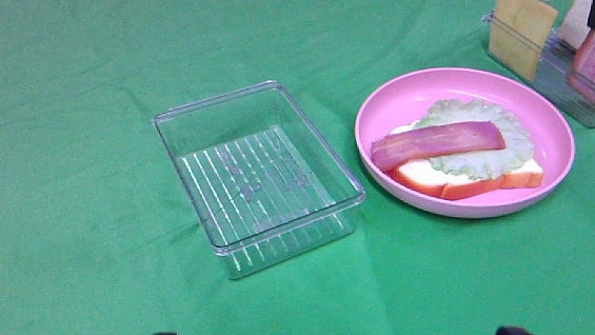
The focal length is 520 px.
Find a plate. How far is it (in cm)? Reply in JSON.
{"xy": [401, 100], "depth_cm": 57.2}
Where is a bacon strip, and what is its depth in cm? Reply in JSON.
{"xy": [394, 150], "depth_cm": 50.4}
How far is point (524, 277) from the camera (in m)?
0.434
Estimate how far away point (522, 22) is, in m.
0.587
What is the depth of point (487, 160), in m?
0.488
